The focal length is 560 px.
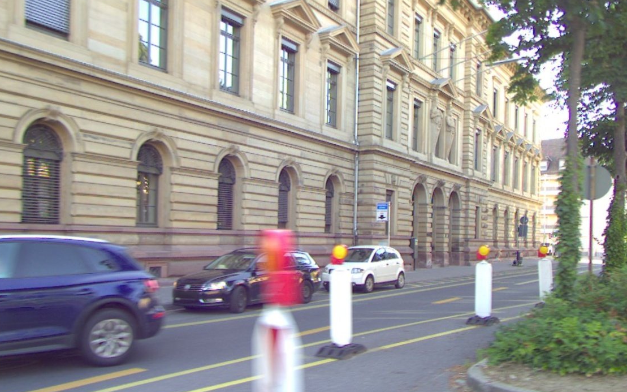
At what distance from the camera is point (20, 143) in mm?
13480

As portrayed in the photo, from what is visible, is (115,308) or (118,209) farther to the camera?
(118,209)

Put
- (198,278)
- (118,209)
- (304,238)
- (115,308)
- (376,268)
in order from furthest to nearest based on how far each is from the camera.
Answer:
(304,238) → (376,268) → (118,209) → (198,278) → (115,308)

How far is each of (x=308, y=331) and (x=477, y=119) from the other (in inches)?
1352

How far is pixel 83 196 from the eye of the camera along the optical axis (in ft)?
47.2

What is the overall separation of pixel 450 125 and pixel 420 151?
3738mm

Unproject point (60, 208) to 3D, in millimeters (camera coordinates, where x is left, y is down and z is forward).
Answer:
(6646, 307, 14229)

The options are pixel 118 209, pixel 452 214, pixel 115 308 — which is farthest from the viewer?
pixel 452 214

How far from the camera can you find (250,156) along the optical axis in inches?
803

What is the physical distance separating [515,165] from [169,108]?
43518 mm

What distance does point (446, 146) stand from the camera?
122 feet

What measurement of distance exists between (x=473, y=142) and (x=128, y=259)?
1429 inches

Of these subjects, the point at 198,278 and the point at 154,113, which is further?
the point at 154,113

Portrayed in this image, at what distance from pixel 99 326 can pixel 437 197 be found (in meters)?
30.0

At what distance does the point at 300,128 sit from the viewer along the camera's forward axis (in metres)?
22.8

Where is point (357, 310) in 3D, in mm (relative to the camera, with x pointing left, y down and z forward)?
(-907, 2289, 11564)

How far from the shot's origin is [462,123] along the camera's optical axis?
3845cm

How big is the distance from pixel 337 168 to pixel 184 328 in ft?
56.7

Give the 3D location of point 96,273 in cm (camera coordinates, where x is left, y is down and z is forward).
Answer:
(275, 94, 686)

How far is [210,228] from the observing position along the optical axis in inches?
724

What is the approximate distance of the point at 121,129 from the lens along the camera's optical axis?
1552cm

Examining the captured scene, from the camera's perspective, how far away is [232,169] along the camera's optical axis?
789 inches

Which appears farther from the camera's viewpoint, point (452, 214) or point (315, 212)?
point (452, 214)
